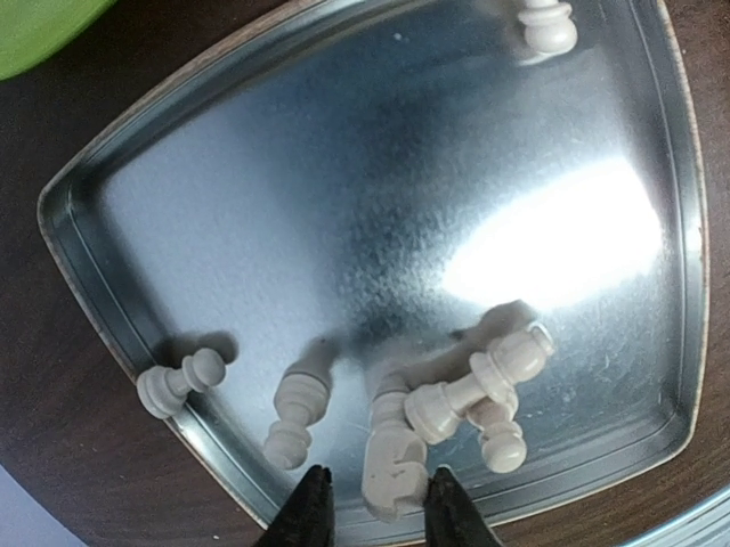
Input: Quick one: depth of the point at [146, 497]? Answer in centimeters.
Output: 15.8
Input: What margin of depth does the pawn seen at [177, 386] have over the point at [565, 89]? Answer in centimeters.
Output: 2.8
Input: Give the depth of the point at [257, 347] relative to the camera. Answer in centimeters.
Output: 10.7
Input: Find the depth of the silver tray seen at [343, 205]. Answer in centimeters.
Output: 8.9
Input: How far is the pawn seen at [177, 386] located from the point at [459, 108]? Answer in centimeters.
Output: 10.6
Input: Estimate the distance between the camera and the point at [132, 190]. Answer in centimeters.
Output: 8.9
